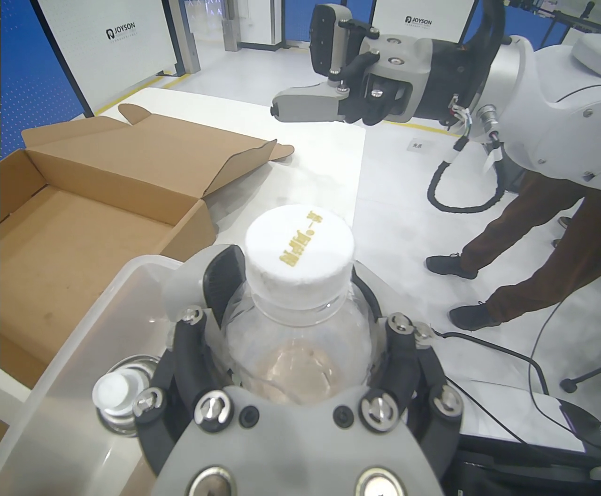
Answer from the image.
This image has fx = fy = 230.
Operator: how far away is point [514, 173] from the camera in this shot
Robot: 61.0 inches
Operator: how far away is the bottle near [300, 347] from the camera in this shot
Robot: 3.5 inches
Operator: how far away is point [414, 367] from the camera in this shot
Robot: 3.0 inches
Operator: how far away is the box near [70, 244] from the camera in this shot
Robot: 11.1 inches
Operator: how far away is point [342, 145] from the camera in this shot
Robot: 18.8 inches
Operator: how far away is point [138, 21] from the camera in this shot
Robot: 80.5 inches
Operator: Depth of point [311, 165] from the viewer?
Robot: 16.7 inches
